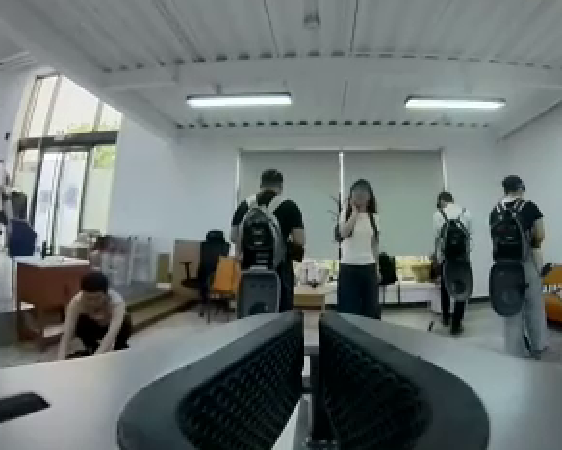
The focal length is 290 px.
(1) Give the depth of point (414, 35) relative to the camera. [meters] Tell me briefly.
Solution: I'd say 2.01 m.
(2) Work out how far point (530, 54) is from the camera's viewpoint. [meters] Tell me briefly.
Solution: Roughly 1.93 m from the viewpoint.
(3) For this image, determine the depth of point (226, 308). [meters] Tell me briefly.
Solution: The camera is 4.07 m from point (226, 308).
(4) please estimate depth for point (368, 47)
[meters] Tell me briefly.
Solution: 2.26 m.
(5) what is distance of point (212, 250) to the camera
[meters] Tell me briefly.
Solution: Approximately 4.23 m.
(6) Next: point (445, 116) or point (559, 197), which is closer to the camera? Tell me briefly.
Solution: Point (559, 197) is nearer the lens.
